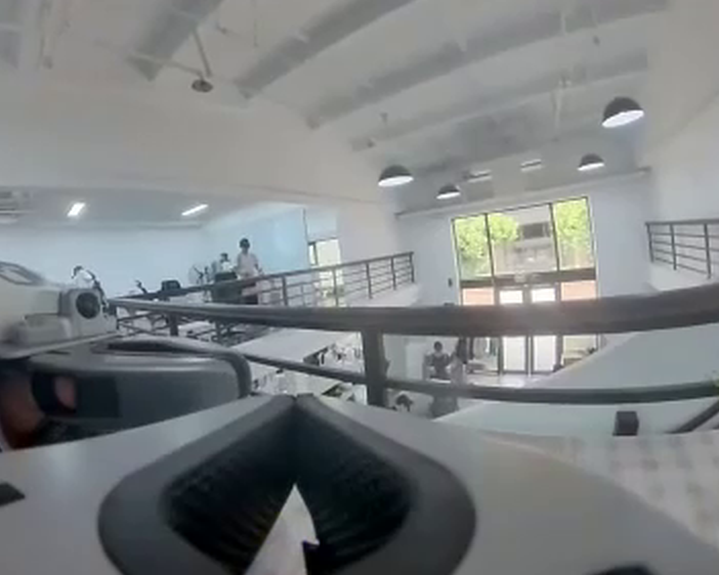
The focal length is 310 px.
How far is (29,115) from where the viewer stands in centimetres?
162.1

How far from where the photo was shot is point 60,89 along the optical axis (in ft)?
5.94

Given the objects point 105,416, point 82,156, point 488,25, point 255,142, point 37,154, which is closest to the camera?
point 105,416

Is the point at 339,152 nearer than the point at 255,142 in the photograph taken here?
No

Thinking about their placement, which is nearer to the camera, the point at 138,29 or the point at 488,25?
the point at 138,29

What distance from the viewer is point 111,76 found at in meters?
2.20

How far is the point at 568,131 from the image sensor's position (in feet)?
17.71

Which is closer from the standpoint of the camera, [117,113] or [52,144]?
[52,144]

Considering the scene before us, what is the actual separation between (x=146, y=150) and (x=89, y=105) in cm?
82.0

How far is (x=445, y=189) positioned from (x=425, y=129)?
1689 millimetres

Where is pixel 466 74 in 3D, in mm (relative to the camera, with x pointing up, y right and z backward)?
(3024, 1687, -3923)

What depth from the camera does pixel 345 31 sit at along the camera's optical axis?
2.72 meters

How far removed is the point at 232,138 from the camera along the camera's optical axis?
3.70 m

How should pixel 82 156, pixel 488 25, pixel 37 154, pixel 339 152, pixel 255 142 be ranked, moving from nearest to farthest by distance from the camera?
pixel 37 154 < pixel 82 156 < pixel 488 25 < pixel 255 142 < pixel 339 152

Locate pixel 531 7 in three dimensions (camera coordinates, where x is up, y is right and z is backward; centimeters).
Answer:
(310.9, 219.9, -264.1)

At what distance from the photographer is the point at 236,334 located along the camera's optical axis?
14.516ft

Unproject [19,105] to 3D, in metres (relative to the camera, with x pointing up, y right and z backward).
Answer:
(1.666, -3.144, -1.511)

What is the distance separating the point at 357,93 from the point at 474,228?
4.35 m

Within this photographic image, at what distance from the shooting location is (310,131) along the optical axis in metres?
5.01

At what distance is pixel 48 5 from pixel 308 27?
258.1 cm

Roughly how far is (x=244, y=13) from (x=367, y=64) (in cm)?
188.0

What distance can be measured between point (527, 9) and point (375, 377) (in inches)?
170.44

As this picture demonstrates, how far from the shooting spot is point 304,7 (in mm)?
2379
